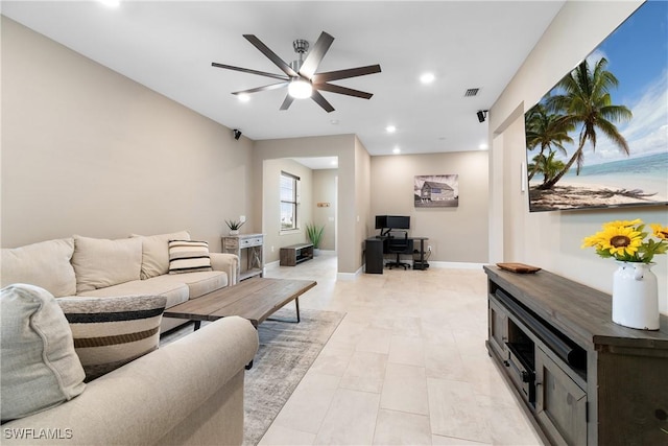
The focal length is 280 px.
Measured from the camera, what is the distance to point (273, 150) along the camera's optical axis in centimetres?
562

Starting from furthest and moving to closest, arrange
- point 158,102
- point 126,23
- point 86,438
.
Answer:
point 158,102 → point 126,23 → point 86,438

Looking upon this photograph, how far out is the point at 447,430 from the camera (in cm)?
154

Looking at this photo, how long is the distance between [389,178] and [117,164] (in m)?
5.36

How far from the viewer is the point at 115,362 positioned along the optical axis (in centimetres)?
86

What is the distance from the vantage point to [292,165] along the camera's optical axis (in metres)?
7.52

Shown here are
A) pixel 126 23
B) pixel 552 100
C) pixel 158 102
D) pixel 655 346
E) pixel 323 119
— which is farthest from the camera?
pixel 323 119

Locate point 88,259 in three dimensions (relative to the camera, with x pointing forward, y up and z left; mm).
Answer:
(2461, -321, 2158)

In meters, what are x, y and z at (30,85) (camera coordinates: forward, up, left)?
(2.36, 1.16, 2.55)

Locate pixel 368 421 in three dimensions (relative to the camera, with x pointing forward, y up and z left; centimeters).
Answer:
(161, -114, -20)

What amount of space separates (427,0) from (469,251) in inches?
216

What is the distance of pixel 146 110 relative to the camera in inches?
133

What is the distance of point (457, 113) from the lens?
413cm

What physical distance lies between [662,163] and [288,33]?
101 inches

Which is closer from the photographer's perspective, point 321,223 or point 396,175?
point 396,175

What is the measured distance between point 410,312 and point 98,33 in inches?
164

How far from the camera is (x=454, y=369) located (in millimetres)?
2164

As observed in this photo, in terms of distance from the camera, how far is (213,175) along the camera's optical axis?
15.0 ft

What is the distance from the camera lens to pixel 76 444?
596 mm

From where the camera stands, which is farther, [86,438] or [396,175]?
[396,175]

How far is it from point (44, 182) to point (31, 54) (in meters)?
1.06

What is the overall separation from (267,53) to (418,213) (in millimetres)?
5318

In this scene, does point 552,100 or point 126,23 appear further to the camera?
point 126,23
